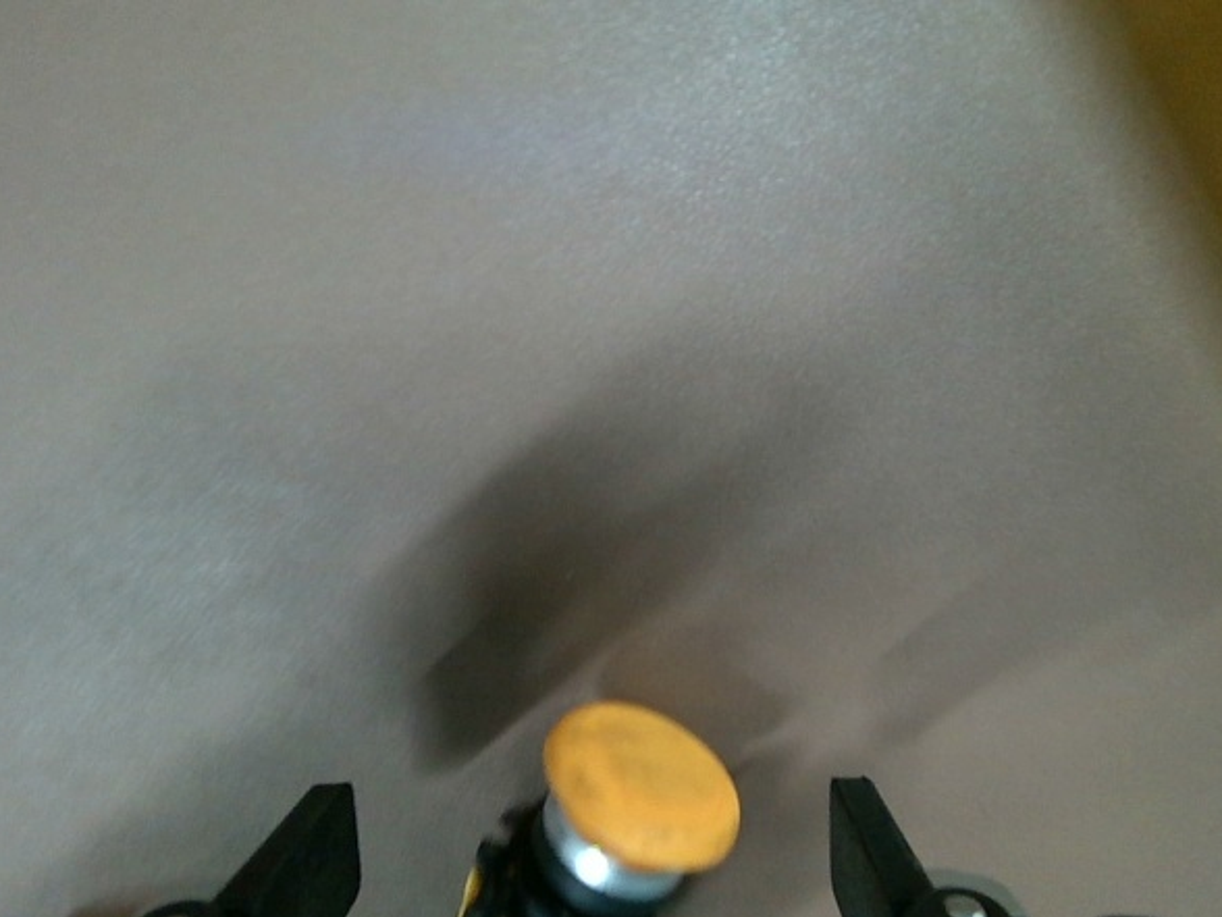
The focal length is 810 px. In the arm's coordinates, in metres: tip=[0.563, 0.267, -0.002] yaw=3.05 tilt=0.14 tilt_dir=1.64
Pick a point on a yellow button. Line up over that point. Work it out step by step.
Yellow button: at (645, 791)
Going straight down, the gripper lands at: (594, 795)
Offset right in the picture ≈ 0.011 m
Offset up in the picture ≈ 0.013 m
Picture right, in the arm's axes = (cos(yaw), sin(yaw)) = (cos(3.05), sin(3.05)) = (-0.996, 0.091)
Picture up, in the arm's axes = (-sin(yaw), cos(yaw)) = (-0.091, -0.996)
Move = offset right * picture right + offset up * picture up = 0.011 * (-0.996, 0.091) + 0.013 * (-0.091, -0.996) = (-0.012, -0.012) m
Target = tip + move = (0.563, 0.267) + (-0.012, -0.012) = (0.551, 0.255) m
Length of the move = sqrt((-0.012)^2 + (-0.012)^2) = 0.017 m
Lined up before the move (within 0.02 m)? 0.017 < 0.02, so yes
